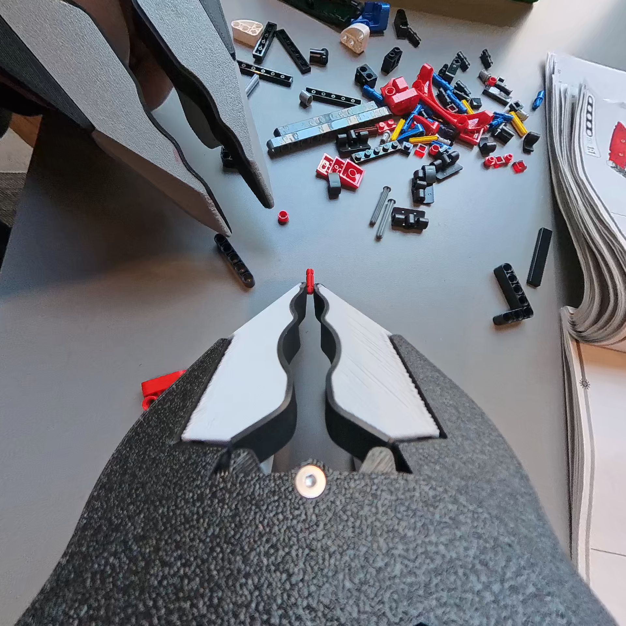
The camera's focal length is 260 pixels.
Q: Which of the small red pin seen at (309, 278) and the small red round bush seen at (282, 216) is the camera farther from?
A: small red round bush
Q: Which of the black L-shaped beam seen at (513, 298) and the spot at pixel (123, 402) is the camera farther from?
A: black L-shaped beam seen at (513, 298)
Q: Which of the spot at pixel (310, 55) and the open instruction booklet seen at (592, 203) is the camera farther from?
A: spot at pixel (310, 55)
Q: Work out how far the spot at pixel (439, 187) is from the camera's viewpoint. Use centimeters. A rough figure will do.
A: 20
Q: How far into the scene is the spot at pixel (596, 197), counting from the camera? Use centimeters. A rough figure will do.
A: 18
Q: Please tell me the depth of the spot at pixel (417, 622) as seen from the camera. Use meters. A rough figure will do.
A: 0.04
